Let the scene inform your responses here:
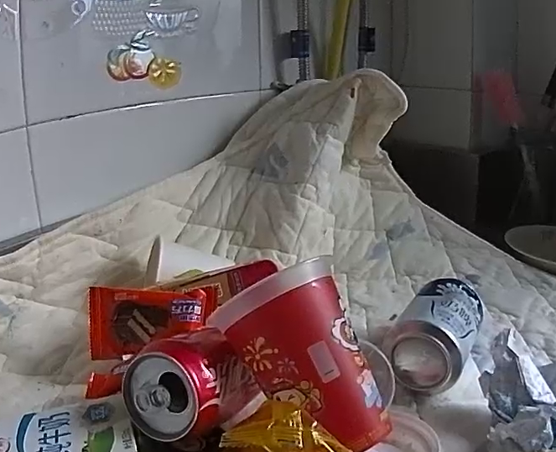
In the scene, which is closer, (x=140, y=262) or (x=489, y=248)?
(x=140, y=262)

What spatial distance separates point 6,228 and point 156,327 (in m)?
0.205

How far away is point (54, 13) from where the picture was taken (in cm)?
47.1

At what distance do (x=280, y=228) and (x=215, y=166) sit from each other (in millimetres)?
119

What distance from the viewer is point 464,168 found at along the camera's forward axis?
2.752ft

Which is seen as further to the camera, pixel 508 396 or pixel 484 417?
pixel 484 417

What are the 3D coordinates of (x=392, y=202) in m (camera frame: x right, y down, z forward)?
(0.153, -0.033, 0.685)

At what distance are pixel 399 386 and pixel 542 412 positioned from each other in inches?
5.54

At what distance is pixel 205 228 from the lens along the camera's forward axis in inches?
23.43

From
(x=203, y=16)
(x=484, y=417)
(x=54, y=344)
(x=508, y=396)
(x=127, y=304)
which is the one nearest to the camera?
(x=508, y=396)

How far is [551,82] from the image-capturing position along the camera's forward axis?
2.951 feet

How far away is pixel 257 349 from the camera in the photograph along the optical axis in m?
0.295

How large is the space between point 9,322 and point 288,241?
312 mm

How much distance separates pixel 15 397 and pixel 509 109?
82.2cm

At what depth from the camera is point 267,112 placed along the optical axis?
0.671 m

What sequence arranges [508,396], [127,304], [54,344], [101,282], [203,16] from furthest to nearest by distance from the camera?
1. [203,16]
2. [101,282]
3. [54,344]
4. [127,304]
5. [508,396]

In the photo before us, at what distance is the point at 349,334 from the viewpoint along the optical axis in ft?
0.997

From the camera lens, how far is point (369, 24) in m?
0.780

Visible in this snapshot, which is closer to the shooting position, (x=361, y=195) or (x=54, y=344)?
(x=54, y=344)

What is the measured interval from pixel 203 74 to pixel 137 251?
0.770 ft

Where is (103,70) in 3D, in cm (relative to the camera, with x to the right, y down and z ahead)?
(-19.1, -17.4, 52.8)

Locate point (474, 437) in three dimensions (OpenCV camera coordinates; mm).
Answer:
(137, 146, 323)

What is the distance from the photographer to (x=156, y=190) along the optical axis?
22.31 inches
